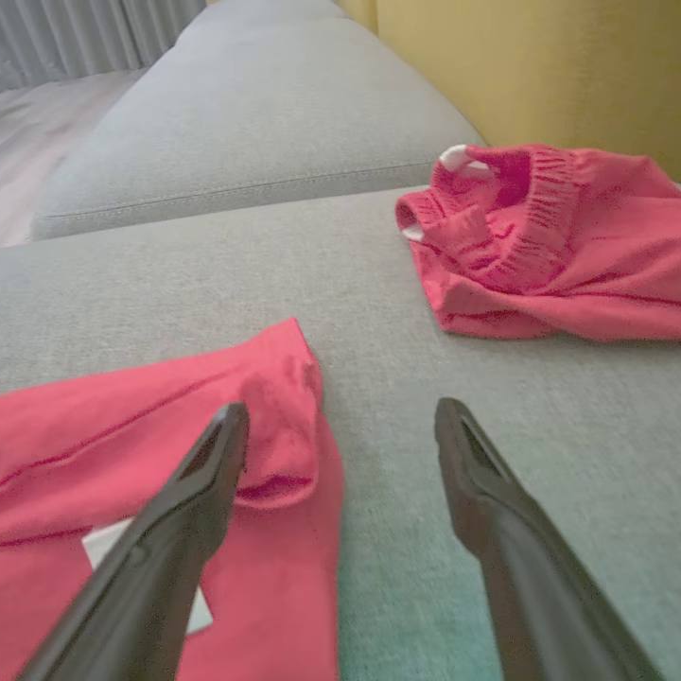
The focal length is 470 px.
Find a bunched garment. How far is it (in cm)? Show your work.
Location: (579, 246)
Edge pixels: (582, 336), (587, 149)
Apparent size = √((587 − 582)² + (336 − 149)²) = 187 px
Real size ≈ 8.0 cm
Distance from the camera = focal length × real size / apparent size = 470 × 8.0 / 187 = 20.1 cm
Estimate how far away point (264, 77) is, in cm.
70.1
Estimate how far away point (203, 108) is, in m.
0.605
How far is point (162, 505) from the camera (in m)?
0.077
